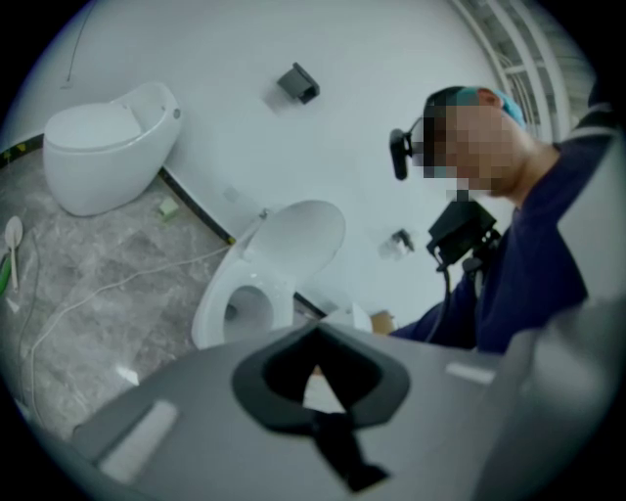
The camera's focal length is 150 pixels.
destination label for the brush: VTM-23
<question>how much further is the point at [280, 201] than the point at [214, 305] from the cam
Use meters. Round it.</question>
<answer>0.41 m</answer>
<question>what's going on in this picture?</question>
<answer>a fisheye view of a room with white walls and a grey marbled floor, with two white toilets and a person in dark blue wearing a head-mounted device.</answer>
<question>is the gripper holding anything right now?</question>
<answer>it doesn't look like it's clearly holding anything.</answer>
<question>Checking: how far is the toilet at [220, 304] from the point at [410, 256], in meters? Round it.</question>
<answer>1.25 m</answer>
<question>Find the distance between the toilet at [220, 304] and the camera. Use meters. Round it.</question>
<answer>0.47 m</answer>
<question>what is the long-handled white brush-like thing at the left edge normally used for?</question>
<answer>scrubbing, likely cleaning a toilet</answer>
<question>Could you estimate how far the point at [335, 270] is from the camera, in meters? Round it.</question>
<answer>1.14 m</answer>
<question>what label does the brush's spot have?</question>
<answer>VTM-23</answer>
